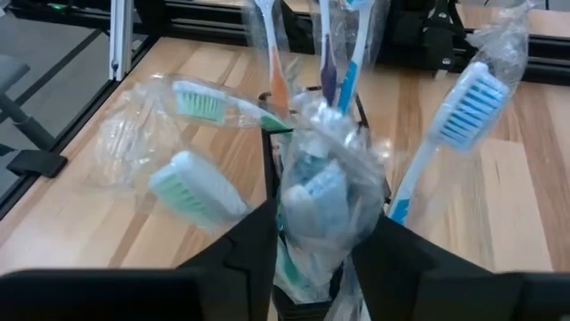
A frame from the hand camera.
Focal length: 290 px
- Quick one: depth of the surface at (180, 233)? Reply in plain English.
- I'd say 0.266 m.
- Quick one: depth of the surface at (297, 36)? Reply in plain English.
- I'd say 0.399 m.
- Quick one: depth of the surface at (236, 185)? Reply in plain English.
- I'd say 0.291 m.
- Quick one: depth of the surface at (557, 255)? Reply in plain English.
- I'd say 0.239 m.
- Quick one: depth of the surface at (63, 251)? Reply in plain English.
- I'd say 0.261 m.
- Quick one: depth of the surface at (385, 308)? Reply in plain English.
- I'd say 0.074 m.
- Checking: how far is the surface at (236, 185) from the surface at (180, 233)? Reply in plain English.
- It comes to 0.068 m.
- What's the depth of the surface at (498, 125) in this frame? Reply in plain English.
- That's 0.321 m.
